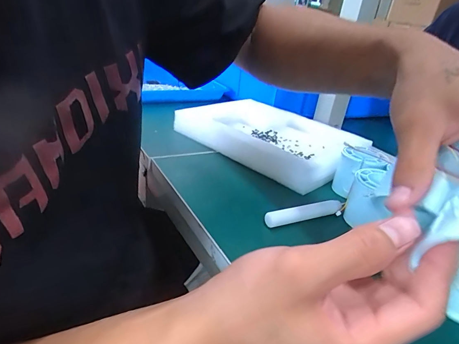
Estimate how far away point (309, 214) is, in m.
0.34
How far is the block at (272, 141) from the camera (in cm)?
52.3
